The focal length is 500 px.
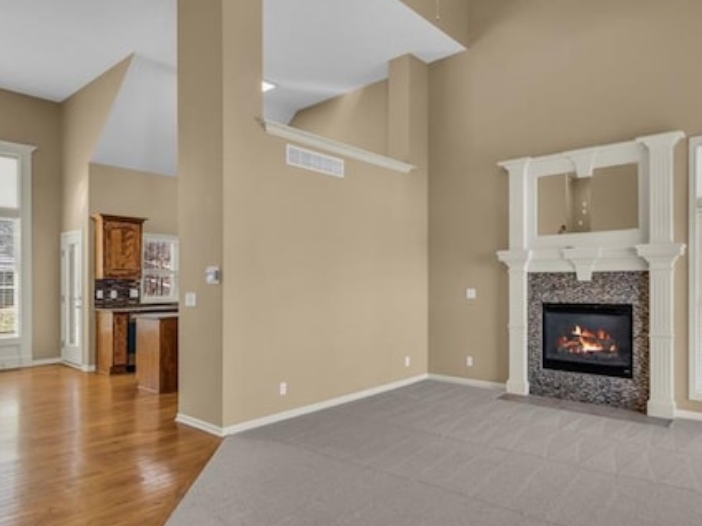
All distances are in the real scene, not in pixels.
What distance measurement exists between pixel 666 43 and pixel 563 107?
1088 millimetres

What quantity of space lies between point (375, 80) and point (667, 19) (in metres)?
3.75

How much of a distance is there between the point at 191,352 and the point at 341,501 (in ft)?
7.60

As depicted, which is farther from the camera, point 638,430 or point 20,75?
point 20,75

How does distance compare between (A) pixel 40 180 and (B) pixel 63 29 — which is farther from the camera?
(A) pixel 40 180

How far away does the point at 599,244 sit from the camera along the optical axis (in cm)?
531

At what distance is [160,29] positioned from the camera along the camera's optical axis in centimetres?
616

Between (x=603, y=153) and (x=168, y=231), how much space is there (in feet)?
22.4

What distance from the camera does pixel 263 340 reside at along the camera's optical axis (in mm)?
4687

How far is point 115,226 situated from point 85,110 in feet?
5.91

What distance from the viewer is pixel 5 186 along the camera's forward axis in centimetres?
798

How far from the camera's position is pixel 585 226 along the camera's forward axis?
547 cm

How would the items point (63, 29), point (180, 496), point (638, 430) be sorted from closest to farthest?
1. point (180, 496)
2. point (638, 430)
3. point (63, 29)

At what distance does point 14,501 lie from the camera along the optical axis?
9.84 feet

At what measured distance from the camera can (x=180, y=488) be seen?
10.5ft

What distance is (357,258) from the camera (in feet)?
18.9

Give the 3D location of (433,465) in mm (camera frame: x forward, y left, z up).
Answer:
(3520, -600, -1461)

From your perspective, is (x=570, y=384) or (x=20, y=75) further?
(x=20, y=75)

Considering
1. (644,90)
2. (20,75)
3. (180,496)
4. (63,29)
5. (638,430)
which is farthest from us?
(20,75)

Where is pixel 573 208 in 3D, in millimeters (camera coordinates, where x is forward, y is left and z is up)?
(5551, -2480, 600)

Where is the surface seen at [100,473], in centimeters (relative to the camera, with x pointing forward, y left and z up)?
(346, 172, -146)

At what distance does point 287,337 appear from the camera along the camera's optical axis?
4.92 meters

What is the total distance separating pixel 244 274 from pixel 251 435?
4.62ft
